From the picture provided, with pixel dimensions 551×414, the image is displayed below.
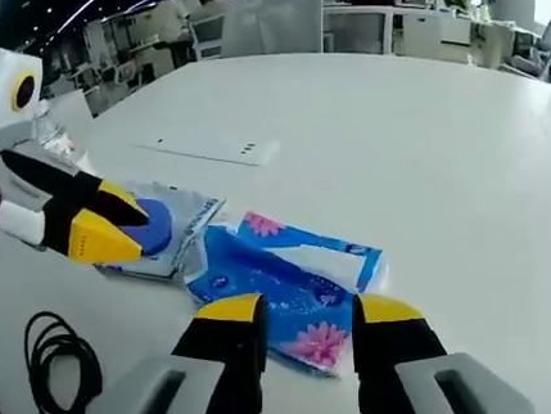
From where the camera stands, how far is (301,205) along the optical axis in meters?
0.296

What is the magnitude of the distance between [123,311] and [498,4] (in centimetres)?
484.1

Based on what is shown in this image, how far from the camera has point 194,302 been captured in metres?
0.229

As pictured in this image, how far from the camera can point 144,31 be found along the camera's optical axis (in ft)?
12.328

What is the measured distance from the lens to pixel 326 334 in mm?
171

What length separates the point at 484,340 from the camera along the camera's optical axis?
0.148m

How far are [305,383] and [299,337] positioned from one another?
3.8 cm

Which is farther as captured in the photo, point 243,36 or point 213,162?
point 243,36

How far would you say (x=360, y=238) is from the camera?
249 mm

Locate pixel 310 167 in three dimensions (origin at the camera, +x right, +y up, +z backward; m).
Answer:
(0.044, 0.050, -0.341)

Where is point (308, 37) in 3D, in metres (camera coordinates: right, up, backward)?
(0.113, 0.622, -0.862)

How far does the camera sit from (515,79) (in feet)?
1.663

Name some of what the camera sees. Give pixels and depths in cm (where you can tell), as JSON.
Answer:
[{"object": "power strip", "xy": [204, 148], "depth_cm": 42.3}, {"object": "white pouch", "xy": [158, 228], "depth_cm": 29.1}, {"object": "coiled black cable", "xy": [58, 363]}, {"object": "tissue pack", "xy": [287, 286], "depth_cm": 19.6}]

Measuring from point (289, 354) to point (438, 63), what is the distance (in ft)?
2.760

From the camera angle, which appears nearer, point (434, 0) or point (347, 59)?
point (347, 59)

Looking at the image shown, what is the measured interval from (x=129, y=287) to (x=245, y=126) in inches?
12.75

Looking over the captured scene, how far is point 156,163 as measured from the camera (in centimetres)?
41.7

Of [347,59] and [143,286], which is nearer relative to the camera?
[143,286]
